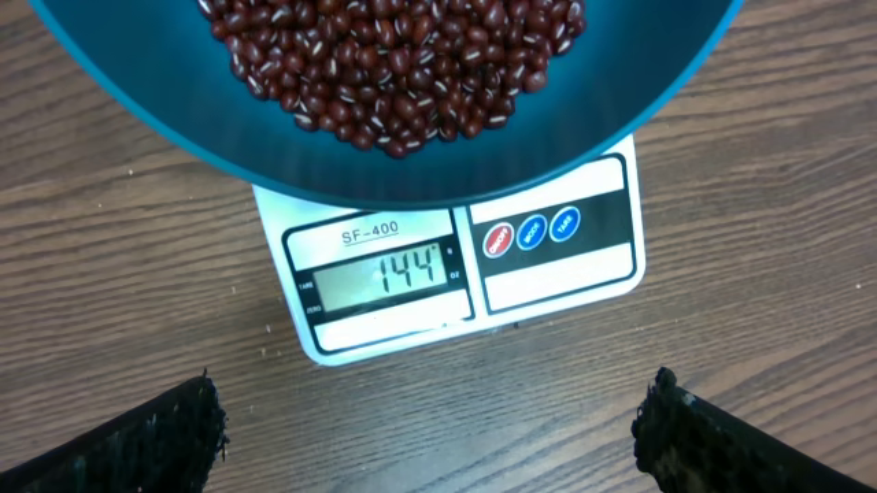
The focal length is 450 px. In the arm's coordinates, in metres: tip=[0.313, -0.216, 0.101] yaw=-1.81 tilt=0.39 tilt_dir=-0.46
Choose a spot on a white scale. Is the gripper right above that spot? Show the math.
White scale: at (403, 280)
Where the gripper would land: (418, 310)
Gap right in the image: about -0.006 m
Gap up in the image: about 0.014 m
Image right, in the arm's axes = (cos(yaw), sin(yaw)) = (cos(-1.81), sin(-1.81)) = (-0.237, -0.972)
Image up, in the arm's axes = (-sin(yaw), cos(yaw)) = (0.972, -0.237)
Move = gap right * image right + gap up * image up = -0.006 * (-0.237, -0.972) + 0.014 * (0.972, -0.237) = (0.015, 0.003) m
Goal = tip + move = (0.313, -0.216) + (0.015, 0.003) = (0.328, -0.213) m
Distance to move = sqrt(0.015^2 + 0.003^2) = 0.015 m
Lined up (within 0.02 m)? 0.015 < 0.02, so yes
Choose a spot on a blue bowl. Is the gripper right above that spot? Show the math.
Blue bowl: at (141, 43)
Where the gripper would land: (418, 310)
Gap right in the image: about -0.072 m
Gap up in the image: about 0.082 m
Image right, in the arm's axes = (cos(yaw), sin(yaw)) = (cos(-1.81), sin(-1.81)) = (-0.237, -0.972)
Image up, in the arm's axes = (-sin(yaw), cos(yaw)) = (0.972, -0.237)
Move = gap right * image right + gap up * image up = -0.072 * (-0.237, -0.972) + 0.082 * (0.972, -0.237) = (0.097, 0.051) m
Goal = tip + move = (0.313, -0.216) + (0.097, 0.051) = (0.410, -0.165) m
Distance to move = sqrt(0.097^2 + 0.051^2) = 0.110 m
Lined up (within 0.02 m)? 0.110 >= 0.02, so no
